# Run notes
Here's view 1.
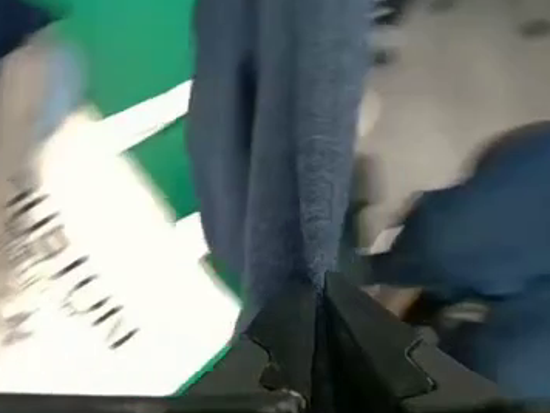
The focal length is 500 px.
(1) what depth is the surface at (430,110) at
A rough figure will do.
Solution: 1.9 meters
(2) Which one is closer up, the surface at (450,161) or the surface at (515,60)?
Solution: The surface at (450,161)
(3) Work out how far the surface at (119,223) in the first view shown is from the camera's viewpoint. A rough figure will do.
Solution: 0.4 meters
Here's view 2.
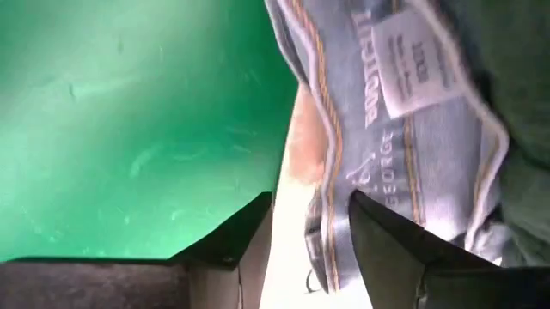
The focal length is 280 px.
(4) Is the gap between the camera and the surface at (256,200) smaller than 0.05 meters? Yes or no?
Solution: No
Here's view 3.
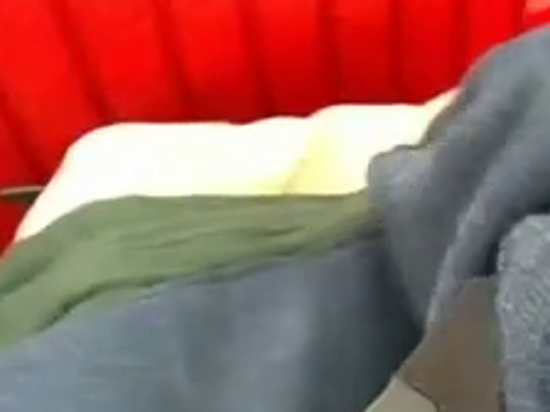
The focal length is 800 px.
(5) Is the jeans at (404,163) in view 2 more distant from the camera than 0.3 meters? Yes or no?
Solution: No
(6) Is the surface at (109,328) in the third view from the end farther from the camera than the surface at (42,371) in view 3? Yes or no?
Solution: Yes
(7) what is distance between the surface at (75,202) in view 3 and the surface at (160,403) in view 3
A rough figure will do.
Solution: 0.1 meters
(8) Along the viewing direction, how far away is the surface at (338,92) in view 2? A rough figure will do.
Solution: 0.1 meters
